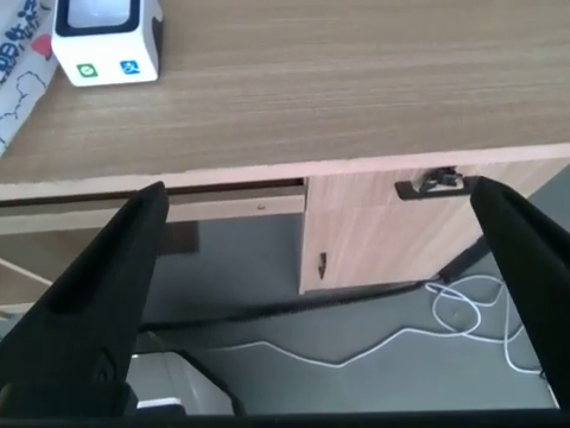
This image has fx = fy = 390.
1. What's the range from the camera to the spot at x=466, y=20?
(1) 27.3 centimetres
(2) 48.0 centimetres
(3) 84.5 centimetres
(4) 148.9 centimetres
2
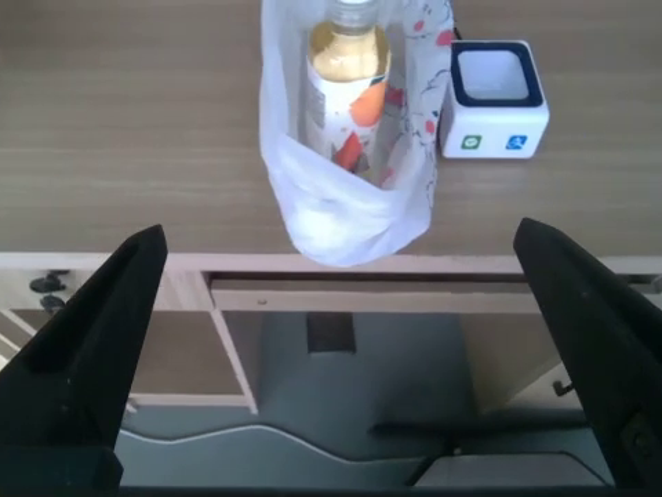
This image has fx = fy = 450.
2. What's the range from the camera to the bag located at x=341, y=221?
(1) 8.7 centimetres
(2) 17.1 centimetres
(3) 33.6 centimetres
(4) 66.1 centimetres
3
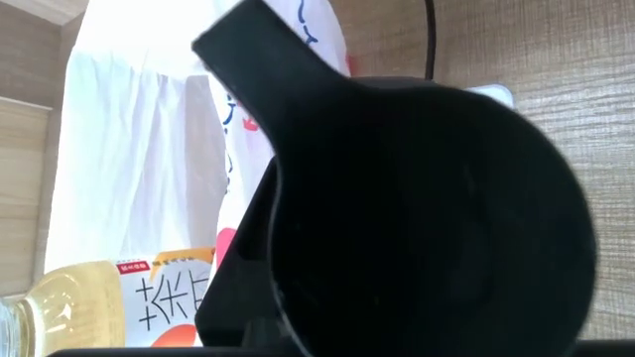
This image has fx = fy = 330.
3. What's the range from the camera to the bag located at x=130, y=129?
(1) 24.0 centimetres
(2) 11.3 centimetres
1
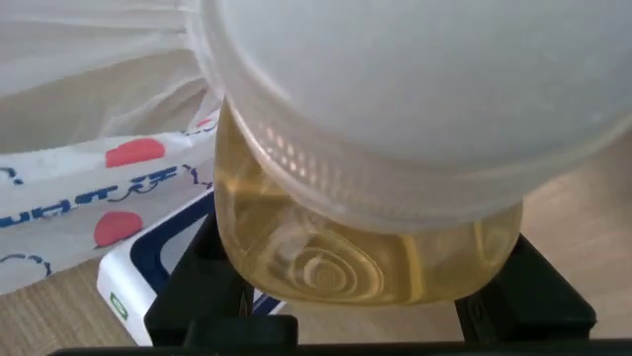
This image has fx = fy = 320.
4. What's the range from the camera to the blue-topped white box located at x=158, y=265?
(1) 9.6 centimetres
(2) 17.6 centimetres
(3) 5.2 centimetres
2
